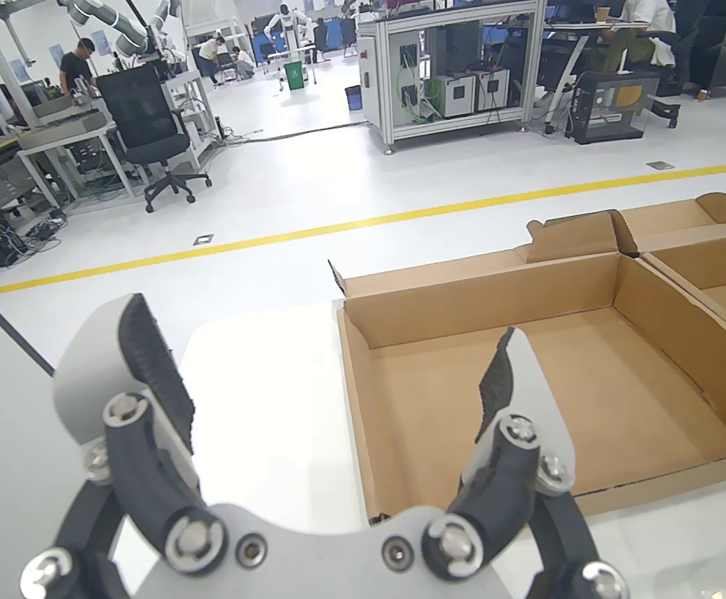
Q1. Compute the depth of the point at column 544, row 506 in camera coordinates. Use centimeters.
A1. 7.8 cm.

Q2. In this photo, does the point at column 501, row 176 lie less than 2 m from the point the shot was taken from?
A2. No.

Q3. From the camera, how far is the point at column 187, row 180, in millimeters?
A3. 3141 mm.

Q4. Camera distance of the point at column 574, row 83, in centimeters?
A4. 280.7 cm.

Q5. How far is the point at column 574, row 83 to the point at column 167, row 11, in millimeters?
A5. 3939 mm.

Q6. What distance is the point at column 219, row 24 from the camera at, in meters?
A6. 5.149 m.

